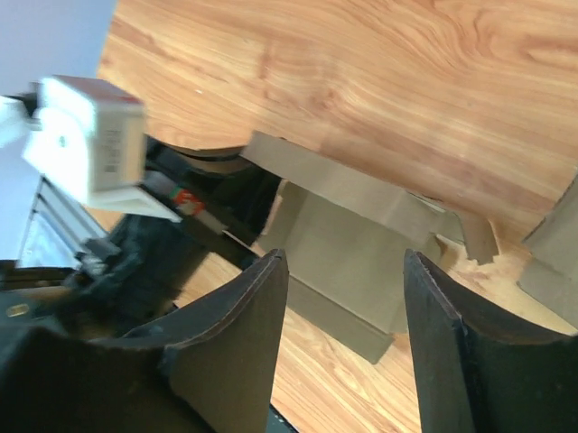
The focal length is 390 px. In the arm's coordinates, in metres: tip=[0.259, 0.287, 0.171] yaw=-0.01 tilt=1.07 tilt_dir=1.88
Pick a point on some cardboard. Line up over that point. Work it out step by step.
Cardboard: pixel (366, 207)
Spot straight below the gripper: (448, 257)
Gap right in the image: about -0.021 m
Gap up in the image: about 0.030 m
Image right, in the arm's axes = (cos(yaw), sin(yaw)) = (cos(-0.01), sin(-0.01)) = (1.000, -0.010)
Image up, in the arm's axes = (-sin(yaw), cos(yaw)) = (0.010, 1.000)
Move = gap right * image right + gap up * image up = -0.021 * (1.000, -0.010) + 0.030 * (0.010, 1.000) = (-0.021, 0.030) m
Target = tip + move = (0.259, 0.287) + (-0.021, 0.030) = (0.238, 0.317) m
Distance to move = sqrt((-0.021)^2 + 0.030^2) = 0.037 m
Lined up before moving (within 0.02 m)? 0.037 >= 0.02, so no
